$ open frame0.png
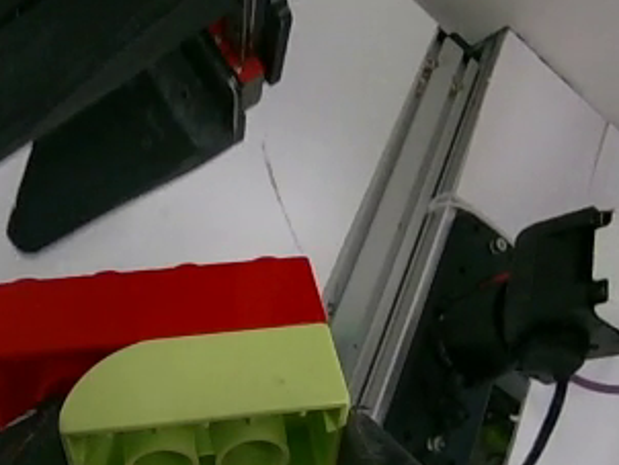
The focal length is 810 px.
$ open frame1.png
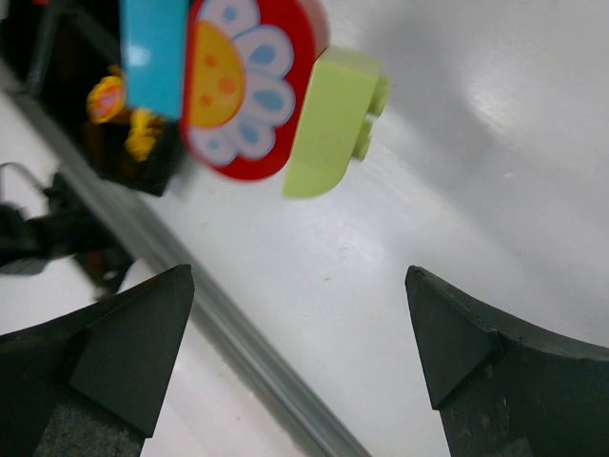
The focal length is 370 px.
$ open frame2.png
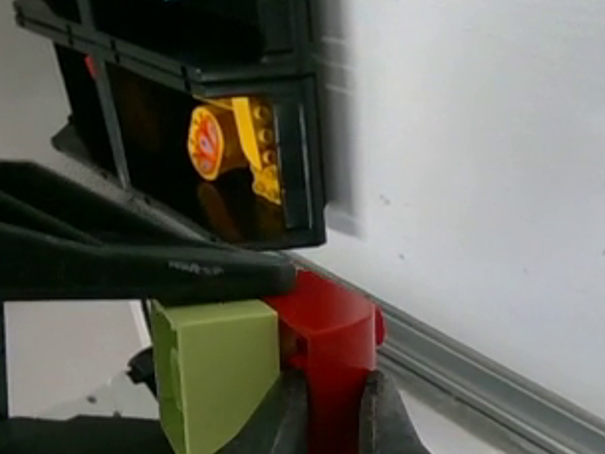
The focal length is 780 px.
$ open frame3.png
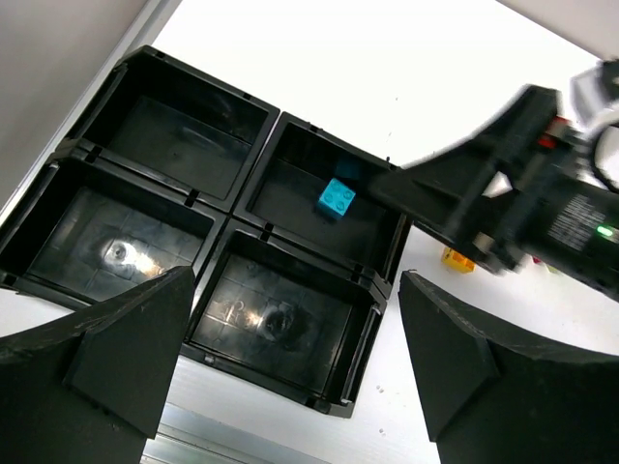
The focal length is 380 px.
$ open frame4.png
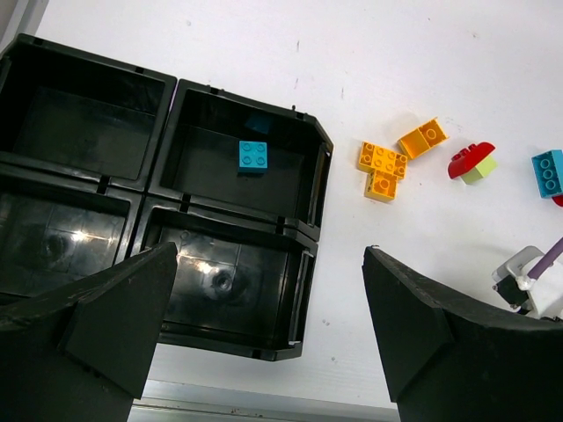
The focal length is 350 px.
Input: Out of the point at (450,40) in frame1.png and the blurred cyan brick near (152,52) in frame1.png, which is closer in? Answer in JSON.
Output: {"estimate": "blurred cyan brick near (152,52) in frame1.png"}
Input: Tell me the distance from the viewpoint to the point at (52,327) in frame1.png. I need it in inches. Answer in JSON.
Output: {"estimate_in": 3.3}
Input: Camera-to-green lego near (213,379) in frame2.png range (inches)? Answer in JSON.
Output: {"estimate_in": 5.8}
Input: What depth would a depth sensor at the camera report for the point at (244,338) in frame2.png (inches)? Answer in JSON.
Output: {"estimate_in": 5.8}
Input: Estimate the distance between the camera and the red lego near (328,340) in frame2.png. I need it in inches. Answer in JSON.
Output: {"estimate_in": 5.5}
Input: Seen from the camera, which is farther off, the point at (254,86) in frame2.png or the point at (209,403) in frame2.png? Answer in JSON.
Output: {"estimate": "point at (254,86) in frame2.png"}
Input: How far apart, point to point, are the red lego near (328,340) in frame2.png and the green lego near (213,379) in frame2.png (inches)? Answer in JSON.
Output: {"estimate_in": 0.9}
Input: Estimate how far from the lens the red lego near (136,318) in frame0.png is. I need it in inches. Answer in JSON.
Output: {"estimate_in": 5.8}
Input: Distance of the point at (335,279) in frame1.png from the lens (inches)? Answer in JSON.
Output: {"estimate_in": 13.8}
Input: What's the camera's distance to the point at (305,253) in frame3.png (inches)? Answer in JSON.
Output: {"estimate_in": 13.3}
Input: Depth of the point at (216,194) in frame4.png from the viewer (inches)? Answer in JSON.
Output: {"estimate_in": 15.6}
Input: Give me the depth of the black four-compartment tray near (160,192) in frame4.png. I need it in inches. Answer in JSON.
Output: {"estimate_in": 12.0}
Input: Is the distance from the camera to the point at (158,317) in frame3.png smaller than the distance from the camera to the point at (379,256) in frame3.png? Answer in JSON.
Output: {"estimate": true}
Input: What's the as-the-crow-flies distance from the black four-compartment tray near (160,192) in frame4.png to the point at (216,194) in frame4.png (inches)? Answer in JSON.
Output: {"estimate_in": 3.8}
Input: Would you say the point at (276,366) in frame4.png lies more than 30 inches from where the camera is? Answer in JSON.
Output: {"estimate": false}
